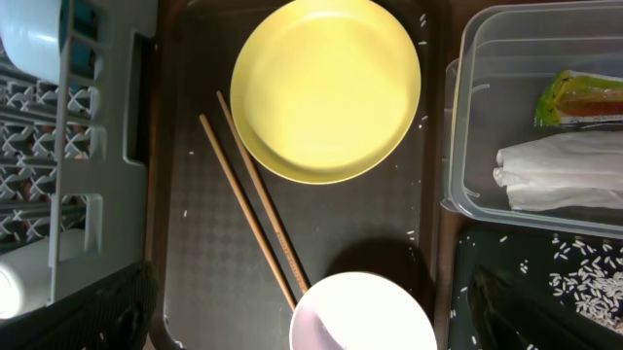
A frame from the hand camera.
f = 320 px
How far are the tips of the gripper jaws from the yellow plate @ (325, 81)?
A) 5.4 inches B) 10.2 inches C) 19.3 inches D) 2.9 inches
B) 10.2 inches
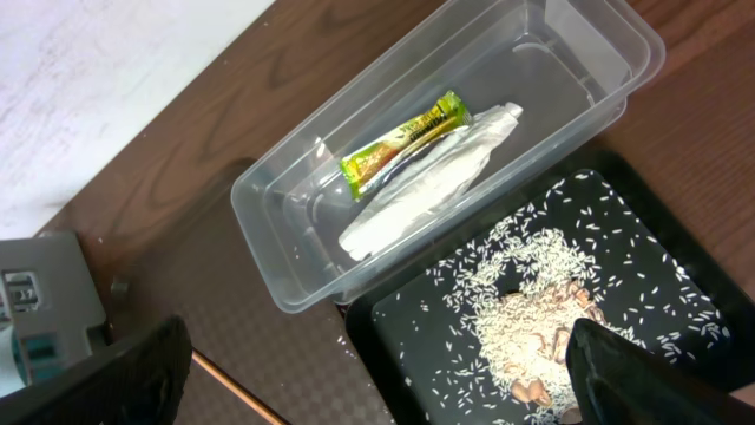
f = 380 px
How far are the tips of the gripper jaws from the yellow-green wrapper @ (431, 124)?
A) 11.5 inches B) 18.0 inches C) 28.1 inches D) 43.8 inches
A) 11.5 inches
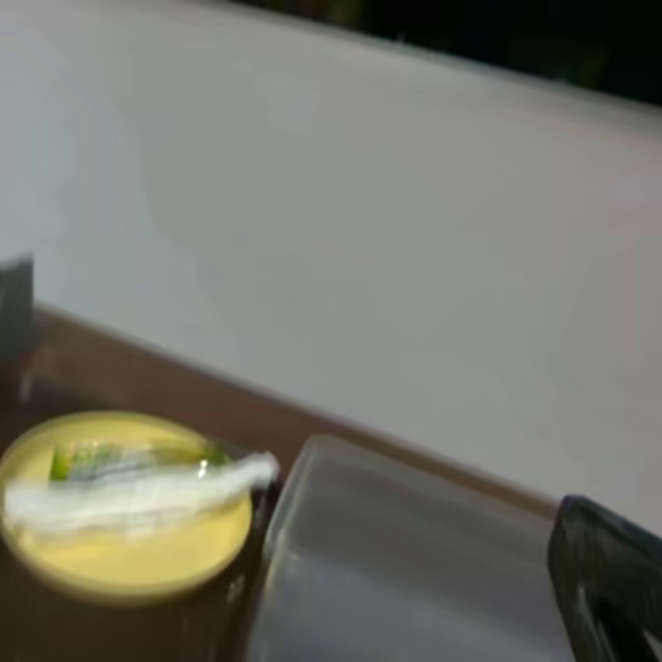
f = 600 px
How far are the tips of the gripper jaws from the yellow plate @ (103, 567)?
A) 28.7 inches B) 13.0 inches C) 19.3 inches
B) 13.0 inches
